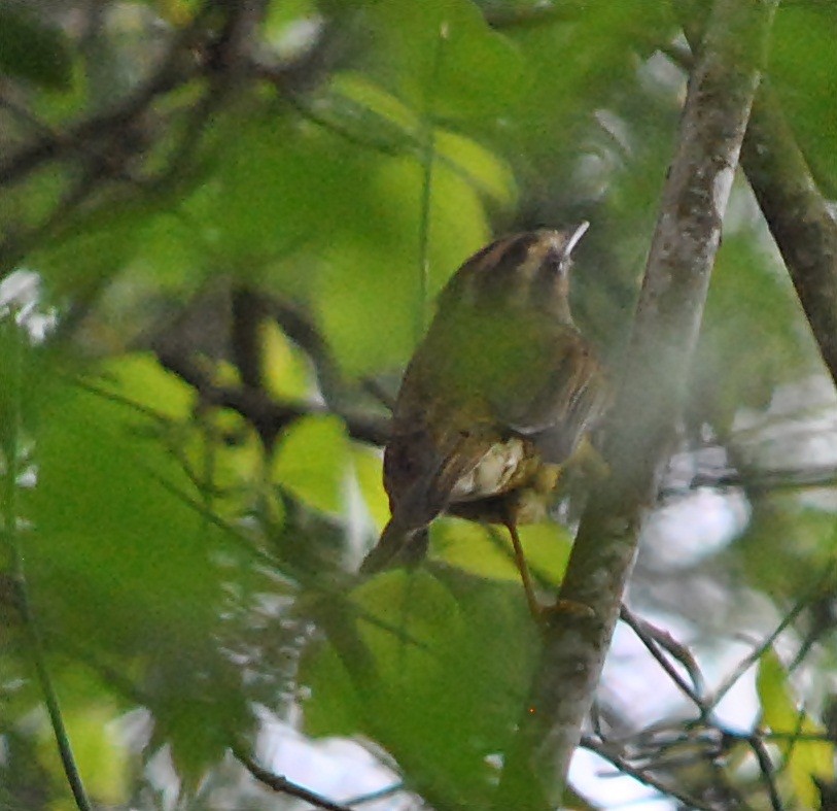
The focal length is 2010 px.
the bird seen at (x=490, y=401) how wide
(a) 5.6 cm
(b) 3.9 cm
a
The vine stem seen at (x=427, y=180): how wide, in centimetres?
0.2 cm
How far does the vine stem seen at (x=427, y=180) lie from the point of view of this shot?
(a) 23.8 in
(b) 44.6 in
a
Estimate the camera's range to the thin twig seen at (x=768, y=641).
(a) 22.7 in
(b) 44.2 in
a
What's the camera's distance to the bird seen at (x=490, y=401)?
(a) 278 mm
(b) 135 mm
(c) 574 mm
c
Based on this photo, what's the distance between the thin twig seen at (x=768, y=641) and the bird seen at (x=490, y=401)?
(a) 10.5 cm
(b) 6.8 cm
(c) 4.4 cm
a
